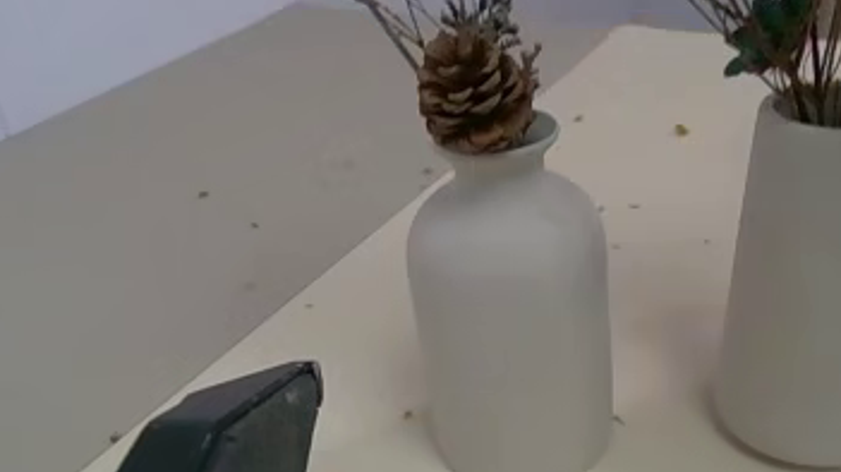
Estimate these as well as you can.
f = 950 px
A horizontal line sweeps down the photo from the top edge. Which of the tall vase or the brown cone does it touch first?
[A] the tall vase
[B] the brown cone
B
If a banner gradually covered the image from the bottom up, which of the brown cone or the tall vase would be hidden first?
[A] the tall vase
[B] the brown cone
A
